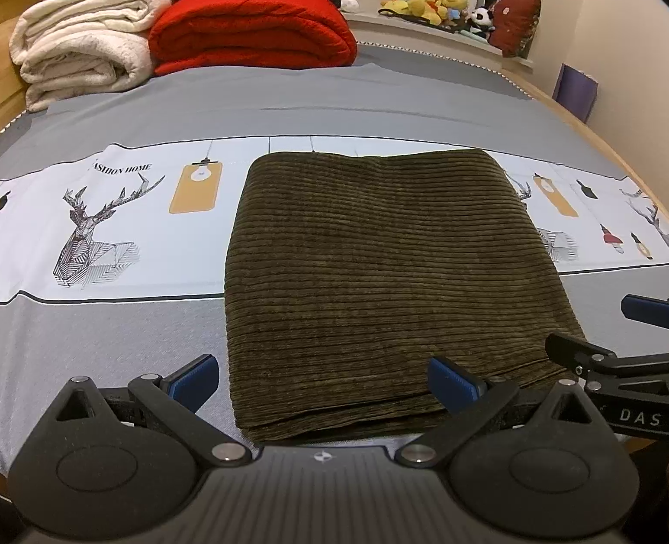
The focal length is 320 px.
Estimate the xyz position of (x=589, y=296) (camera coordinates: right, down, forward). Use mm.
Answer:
(352, 31, 341)

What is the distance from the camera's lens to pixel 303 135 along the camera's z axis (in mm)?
511

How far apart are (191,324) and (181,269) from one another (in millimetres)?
70

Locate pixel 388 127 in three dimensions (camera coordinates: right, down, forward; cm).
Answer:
(10.4, -27.8, 57.0)

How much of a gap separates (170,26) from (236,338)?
0.875 meters

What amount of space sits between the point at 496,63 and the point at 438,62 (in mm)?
424

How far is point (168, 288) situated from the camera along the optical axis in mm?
289

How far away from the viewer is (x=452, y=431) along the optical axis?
0.220 ft

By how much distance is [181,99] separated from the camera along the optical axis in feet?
1.974

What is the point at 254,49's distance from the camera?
2.347 ft

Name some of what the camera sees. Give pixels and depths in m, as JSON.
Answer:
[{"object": "bed", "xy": [118, 338], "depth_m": 0.247}]

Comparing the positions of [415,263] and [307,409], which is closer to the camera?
[307,409]

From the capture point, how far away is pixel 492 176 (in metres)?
0.324

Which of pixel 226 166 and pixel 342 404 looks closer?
pixel 342 404

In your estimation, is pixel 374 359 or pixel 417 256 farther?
pixel 417 256

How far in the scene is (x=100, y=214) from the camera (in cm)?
34.9

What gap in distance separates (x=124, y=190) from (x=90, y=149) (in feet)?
0.736

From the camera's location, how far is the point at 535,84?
122.1 cm
